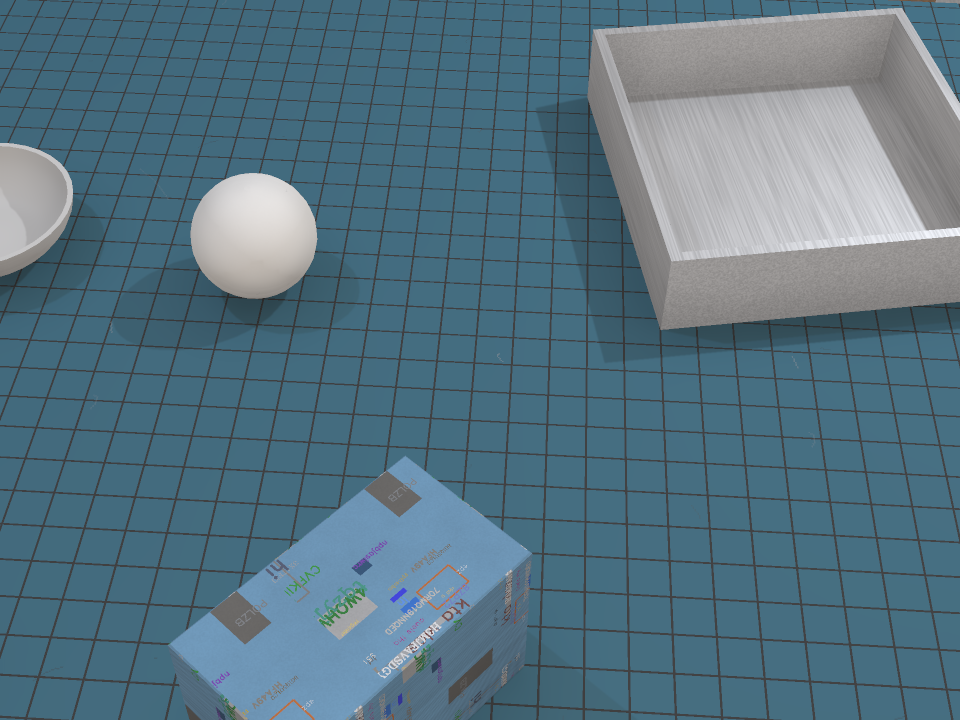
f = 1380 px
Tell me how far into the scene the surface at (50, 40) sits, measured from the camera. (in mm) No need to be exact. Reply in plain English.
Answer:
Estimated at 914 millimeters.
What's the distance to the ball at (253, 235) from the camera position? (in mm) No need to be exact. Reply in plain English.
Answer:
I'd estimate 707 millimeters.
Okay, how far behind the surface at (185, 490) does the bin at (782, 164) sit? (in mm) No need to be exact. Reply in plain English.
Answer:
Roughly 166 millimeters farther from the camera.
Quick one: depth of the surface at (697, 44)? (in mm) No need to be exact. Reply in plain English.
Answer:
Close to 854 millimeters.
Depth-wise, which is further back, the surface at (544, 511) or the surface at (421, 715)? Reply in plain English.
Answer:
The surface at (544, 511) is more distant.
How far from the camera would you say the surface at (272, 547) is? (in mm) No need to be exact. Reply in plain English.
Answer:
Somewhere near 645 millimeters.
